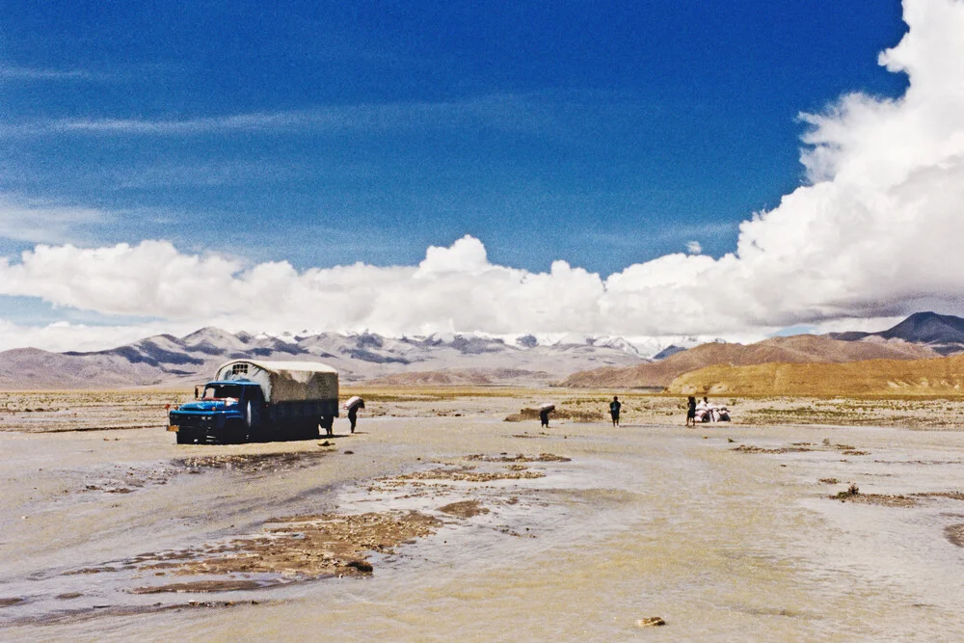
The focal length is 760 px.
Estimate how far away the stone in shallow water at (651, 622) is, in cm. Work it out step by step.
Endpoints: (637, 623), (665, 621)
Physical span ≈ 37.1 cm
Apparent span = √((665 - 637)² + (623 - 621)²) = 28 px
Distance from the camera = focal length × physical span / apparent span = 760 × 37.1 / 28 = 1007.0 cm
